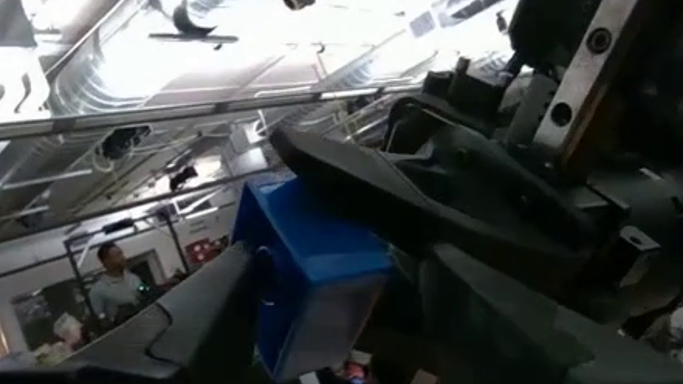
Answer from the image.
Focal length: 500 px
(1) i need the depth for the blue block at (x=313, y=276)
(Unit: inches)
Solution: ~3.6 inches
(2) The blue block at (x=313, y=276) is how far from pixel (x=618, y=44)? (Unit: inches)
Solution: ~3.8 inches
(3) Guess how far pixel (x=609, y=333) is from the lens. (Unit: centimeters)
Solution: ~7.0 centimeters
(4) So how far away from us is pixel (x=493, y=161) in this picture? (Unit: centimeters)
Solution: ~14.2 centimeters
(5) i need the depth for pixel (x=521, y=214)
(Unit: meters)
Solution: ~0.136 meters
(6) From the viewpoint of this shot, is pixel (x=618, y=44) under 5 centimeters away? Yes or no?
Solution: no
